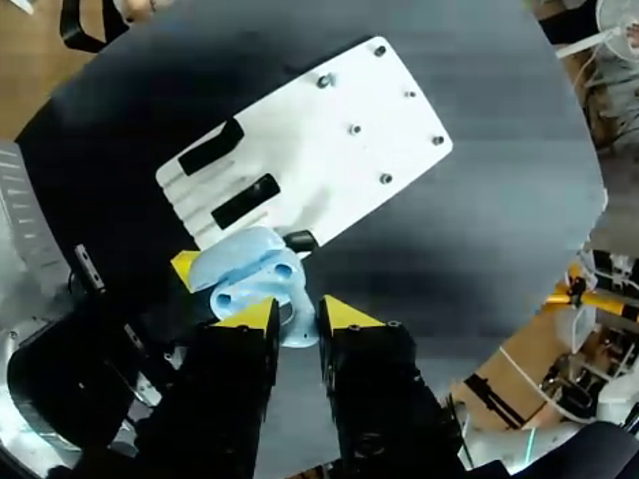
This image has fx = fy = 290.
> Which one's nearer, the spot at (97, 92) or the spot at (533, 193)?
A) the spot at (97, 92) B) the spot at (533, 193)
A) the spot at (97, 92)
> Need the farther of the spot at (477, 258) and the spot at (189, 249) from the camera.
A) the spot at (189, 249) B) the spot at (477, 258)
B) the spot at (477, 258)
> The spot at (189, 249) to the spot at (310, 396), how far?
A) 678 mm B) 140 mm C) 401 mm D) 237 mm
D) 237 mm
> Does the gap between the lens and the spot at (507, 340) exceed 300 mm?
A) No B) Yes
B) Yes
